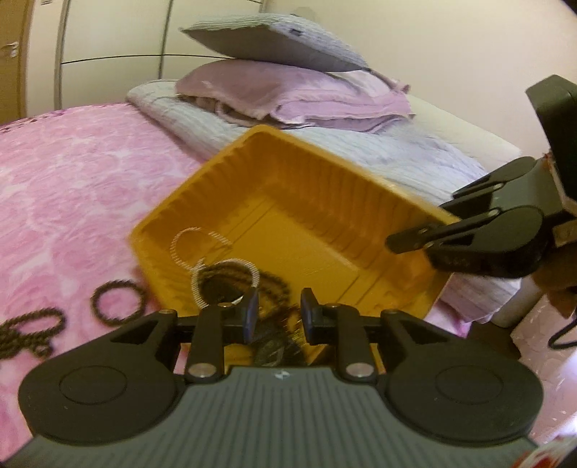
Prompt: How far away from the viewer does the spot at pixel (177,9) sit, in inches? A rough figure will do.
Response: Seen from the camera, the spot at pixel (177,9) lies at a depth of 60 inches.

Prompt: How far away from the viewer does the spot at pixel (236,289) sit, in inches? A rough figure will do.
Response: Seen from the camera, the spot at pixel (236,289) lies at a depth of 10 inches.

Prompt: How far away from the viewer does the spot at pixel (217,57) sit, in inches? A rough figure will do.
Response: Seen from the camera, the spot at pixel (217,57) lies at a depth of 79 inches.

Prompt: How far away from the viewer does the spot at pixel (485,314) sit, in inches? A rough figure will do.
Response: Seen from the camera, the spot at pixel (485,314) lies at a depth of 10 inches.

